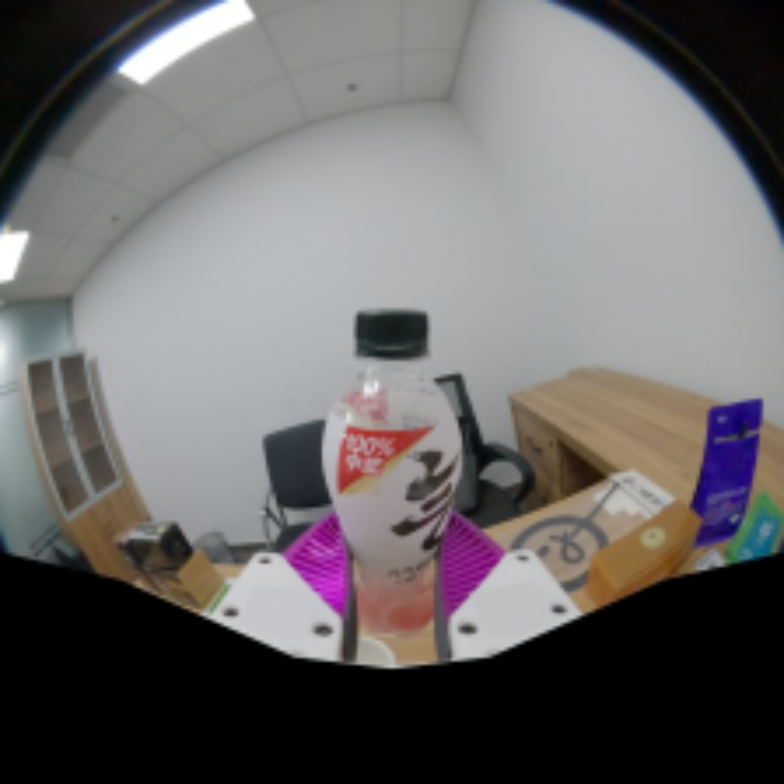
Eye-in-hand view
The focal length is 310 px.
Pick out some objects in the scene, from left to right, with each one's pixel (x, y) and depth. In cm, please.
- black office chair: [295, 453]; 133.5 cm
- black office chair: [484, 505]; 101.3 cm
- wooden cabinet: [561, 474]; 79.7 cm
- wooden desk: [579, 428]; 69.1 cm

